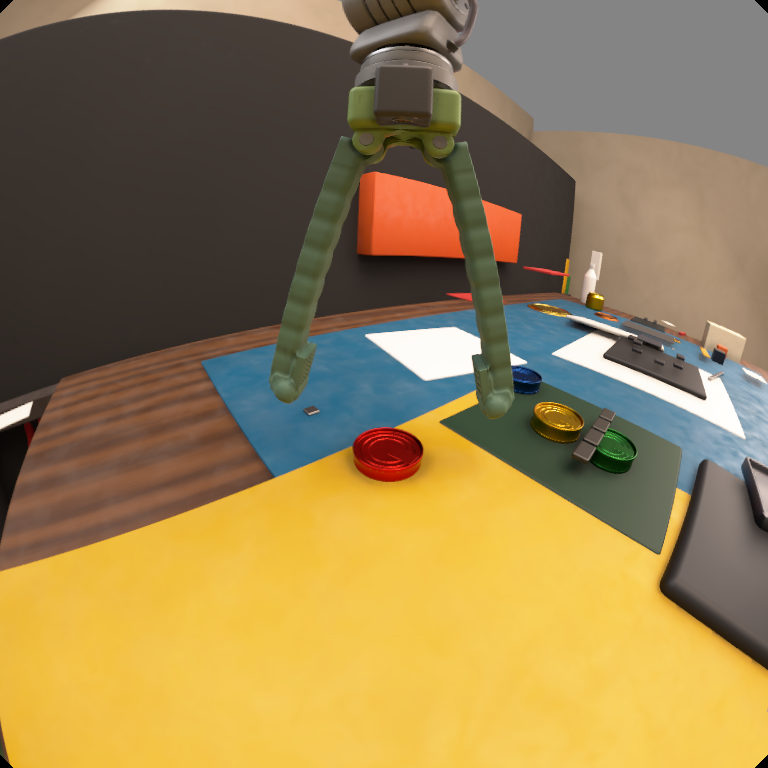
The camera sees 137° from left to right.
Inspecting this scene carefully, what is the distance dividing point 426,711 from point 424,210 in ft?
3.761

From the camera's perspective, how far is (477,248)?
0.187 meters

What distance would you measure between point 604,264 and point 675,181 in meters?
1.026

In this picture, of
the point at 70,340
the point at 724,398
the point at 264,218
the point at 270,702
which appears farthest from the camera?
the point at 264,218

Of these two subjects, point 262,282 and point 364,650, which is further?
point 262,282

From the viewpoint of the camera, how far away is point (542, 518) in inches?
8.42

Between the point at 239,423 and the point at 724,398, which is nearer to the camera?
the point at 239,423

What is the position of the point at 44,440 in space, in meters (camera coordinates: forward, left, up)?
(0.241, 0.433, -0.072)

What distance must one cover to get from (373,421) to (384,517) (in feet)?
0.445

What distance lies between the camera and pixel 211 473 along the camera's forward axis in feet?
0.830

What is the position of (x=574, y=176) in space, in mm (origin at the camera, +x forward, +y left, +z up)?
(2063, -1672, 1821)

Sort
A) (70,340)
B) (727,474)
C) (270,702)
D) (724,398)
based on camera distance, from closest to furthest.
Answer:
(270,702)
(727,474)
(724,398)
(70,340)

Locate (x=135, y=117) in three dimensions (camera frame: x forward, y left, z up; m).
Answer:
(0.386, 0.562, 0.603)

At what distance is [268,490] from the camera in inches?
9.19

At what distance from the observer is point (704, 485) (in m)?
0.202

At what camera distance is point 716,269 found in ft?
4.533

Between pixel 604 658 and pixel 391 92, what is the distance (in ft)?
1.105

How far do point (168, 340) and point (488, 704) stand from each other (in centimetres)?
86.5

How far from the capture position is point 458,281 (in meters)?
1.322

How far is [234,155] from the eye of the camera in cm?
59.3

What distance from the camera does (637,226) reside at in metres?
1.810

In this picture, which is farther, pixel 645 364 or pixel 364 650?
pixel 645 364

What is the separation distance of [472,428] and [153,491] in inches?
12.45
